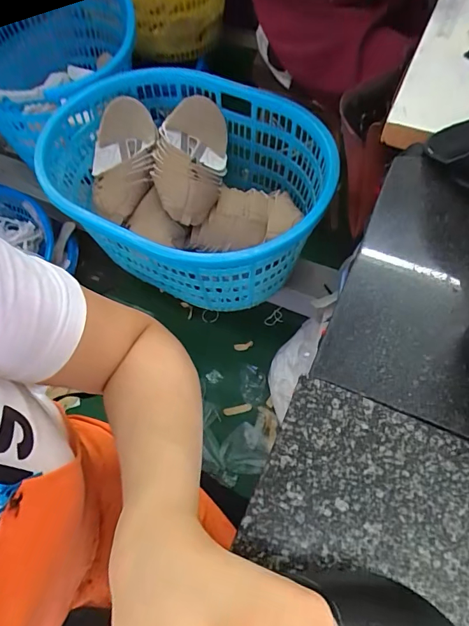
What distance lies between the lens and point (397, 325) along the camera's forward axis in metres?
0.425

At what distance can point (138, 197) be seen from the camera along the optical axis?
99.4 centimetres

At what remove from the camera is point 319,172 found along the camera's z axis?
0.925m

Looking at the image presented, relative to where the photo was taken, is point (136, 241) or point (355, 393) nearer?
point (355, 393)

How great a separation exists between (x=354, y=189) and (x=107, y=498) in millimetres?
721

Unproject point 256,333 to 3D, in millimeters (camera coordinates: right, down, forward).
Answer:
(69, 65, 1297)

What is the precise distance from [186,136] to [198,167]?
0.146 metres

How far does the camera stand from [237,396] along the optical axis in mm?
1167

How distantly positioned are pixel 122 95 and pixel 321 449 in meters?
0.992

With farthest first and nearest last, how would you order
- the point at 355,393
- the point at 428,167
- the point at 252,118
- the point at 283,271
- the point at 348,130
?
1. the point at 252,118
2. the point at 283,271
3. the point at 348,130
4. the point at 428,167
5. the point at 355,393

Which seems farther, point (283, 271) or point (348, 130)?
point (283, 271)

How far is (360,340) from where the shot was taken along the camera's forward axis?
16.57 inches

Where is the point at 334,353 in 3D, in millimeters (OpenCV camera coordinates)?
(101, 41, 417)

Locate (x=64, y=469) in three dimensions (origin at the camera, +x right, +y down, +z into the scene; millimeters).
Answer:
(-108, 99, 262)

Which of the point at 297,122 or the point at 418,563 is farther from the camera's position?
the point at 297,122

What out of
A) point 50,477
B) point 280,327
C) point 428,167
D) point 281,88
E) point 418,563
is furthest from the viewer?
point 280,327

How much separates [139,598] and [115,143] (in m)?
1.088

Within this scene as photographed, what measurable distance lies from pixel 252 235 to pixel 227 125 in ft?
1.017

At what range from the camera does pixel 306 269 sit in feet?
3.523

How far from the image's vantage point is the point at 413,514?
0.341 m

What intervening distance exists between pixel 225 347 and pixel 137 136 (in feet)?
2.032

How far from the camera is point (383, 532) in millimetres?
336

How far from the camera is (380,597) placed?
258mm
